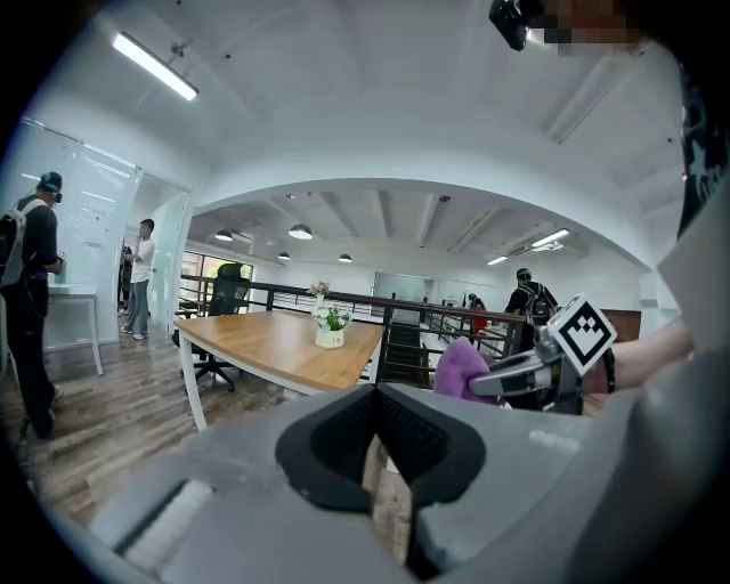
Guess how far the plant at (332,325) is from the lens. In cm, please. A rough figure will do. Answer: ~70 centimetres.
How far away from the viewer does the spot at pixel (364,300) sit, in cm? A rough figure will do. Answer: ~152 centimetres.
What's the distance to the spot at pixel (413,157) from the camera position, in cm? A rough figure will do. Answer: ~144 centimetres.
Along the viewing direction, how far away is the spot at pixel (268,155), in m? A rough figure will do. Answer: ~1.81 metres.
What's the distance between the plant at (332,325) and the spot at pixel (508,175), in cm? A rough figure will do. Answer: ~217 centimetres.
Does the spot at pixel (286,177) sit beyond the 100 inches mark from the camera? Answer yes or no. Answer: No.
